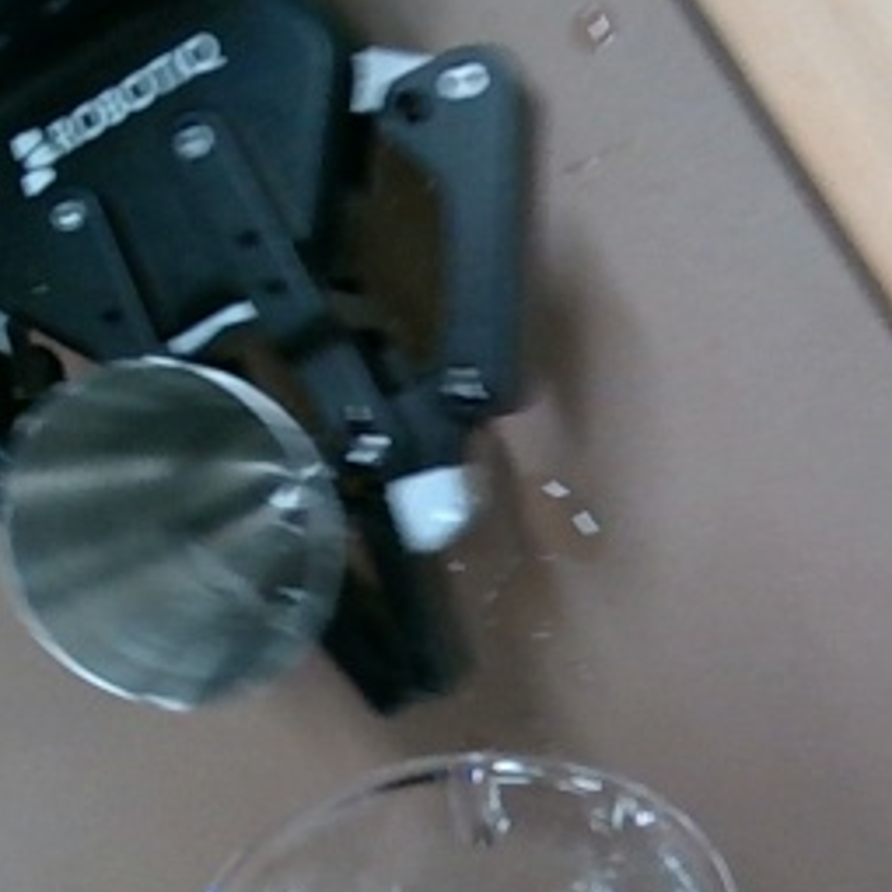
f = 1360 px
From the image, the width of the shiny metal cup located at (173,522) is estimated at 5 cm.
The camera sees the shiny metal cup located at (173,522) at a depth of 20 cm.
